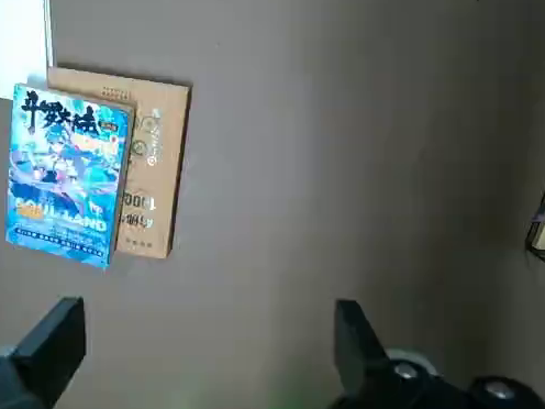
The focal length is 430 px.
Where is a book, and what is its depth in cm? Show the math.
Location: (70, 140)
Opposite edges: (9, 168), (123, 185)
Span in the image = √((123 - 9)² + (185 - 168)²) = 115 px
Actual span ≈ 14.8 cm
Distance from the camera = focal length · actual span / span in the image = 430 · 14.8 / 115 = 55.3 cm
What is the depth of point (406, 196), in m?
0.549
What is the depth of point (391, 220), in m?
0.560
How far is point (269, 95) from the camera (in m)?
0.521
